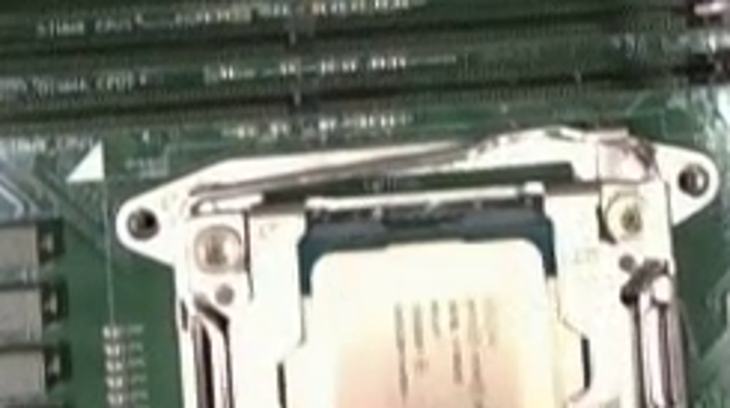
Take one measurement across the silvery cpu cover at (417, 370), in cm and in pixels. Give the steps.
True size: about 8.3 cm
Opposite edges: (181, 392), (683, 346)
Size in pixels = sqrt((683 - 181)^2 + (392 - 346)^2) = 504 px
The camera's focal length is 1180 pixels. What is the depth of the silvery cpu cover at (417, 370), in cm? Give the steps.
Distance from the camera = focal length * true size / size in pixels = 1180 * 8.3 / 504 = 19.4 cm
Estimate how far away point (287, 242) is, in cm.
19.4
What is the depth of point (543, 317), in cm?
19.3
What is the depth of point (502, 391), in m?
0.192
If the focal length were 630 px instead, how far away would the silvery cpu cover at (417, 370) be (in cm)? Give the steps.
Distance from the camera = focal length * true size / size in pixels = 630 * 8.3 / 504 = 10.4 cm
